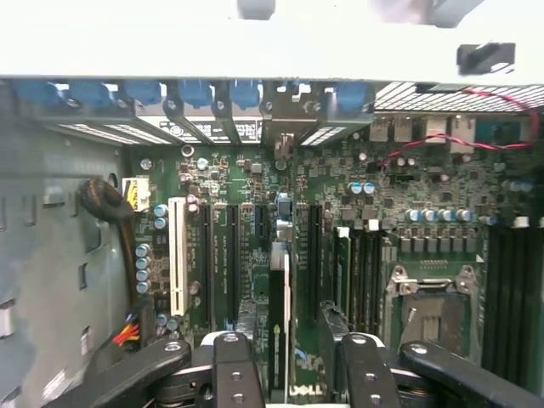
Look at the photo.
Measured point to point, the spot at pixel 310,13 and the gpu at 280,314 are 9 inches apart.
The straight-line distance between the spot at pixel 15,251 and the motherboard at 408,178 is 9 inches.
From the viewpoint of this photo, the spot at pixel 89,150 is 8 inches away.
